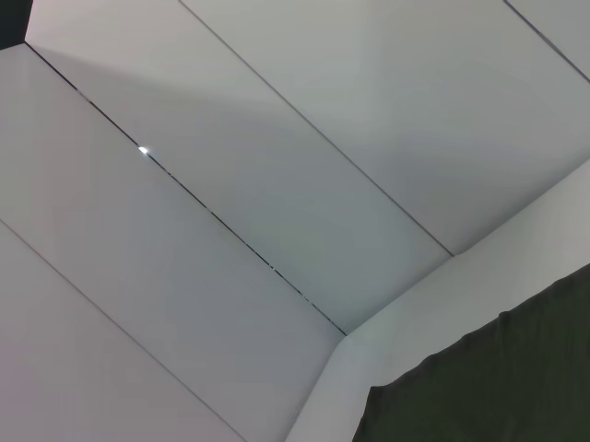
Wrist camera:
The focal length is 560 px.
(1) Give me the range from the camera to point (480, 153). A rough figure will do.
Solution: Approximately 1.0 m.
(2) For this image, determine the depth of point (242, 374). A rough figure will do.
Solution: Roughly 1.2 m from the viewpoint.
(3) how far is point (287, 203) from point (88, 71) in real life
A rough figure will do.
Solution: I get 0.6 m.
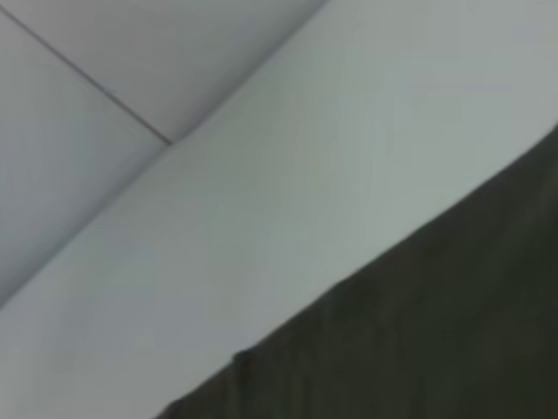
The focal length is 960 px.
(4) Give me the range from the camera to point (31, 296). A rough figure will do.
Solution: Approximately 1.2 m.
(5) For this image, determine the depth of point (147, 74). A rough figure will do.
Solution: Roughly 1.0 m from the viewpoint.
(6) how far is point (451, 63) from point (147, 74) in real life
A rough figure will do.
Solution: I get 0.5 m.
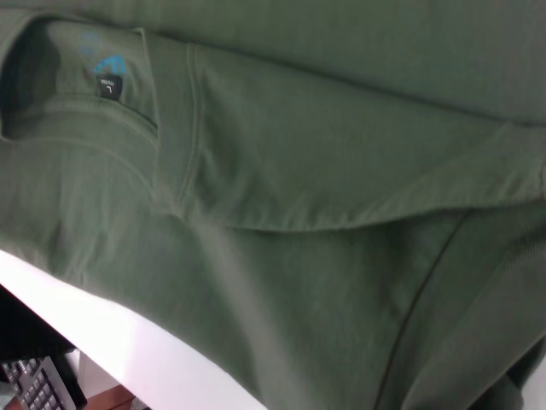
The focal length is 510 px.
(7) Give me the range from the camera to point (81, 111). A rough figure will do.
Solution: Approximately 0.3 m.
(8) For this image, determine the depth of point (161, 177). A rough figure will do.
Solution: Roughly 0.3 m from the viewpoint.
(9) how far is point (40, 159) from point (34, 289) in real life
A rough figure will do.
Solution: I get 0.1 m.
